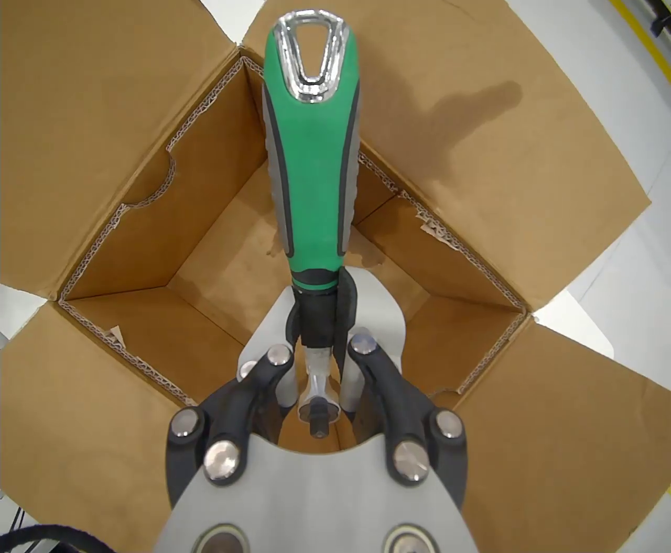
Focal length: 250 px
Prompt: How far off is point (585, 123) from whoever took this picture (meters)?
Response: 0.152 m from the camera.

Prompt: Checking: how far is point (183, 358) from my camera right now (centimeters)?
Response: Its depth is about 23.2 cm.

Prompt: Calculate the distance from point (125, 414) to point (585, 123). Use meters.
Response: I'd say 0.380 m.

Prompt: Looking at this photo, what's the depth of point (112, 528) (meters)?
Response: 0.165 m or so.

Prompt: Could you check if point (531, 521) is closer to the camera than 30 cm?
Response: yes

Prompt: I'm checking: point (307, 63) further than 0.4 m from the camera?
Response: no

